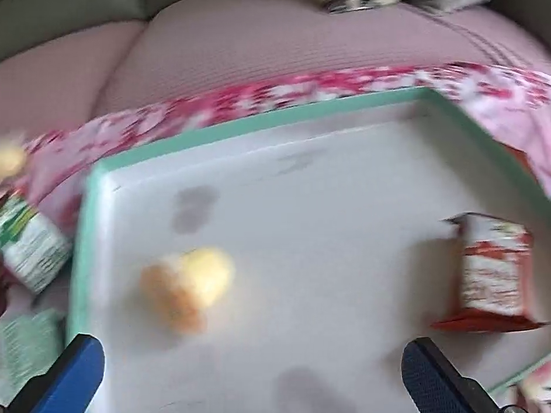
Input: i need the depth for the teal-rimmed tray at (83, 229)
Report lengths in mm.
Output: 216 mm
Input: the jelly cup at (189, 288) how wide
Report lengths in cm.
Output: 3.6 cm
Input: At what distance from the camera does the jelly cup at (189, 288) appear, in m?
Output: 0.165 m
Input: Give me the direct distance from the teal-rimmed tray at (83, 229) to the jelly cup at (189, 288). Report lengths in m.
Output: 0.098 m
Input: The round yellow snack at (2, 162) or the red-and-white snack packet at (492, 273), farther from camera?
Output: The round yellow snack
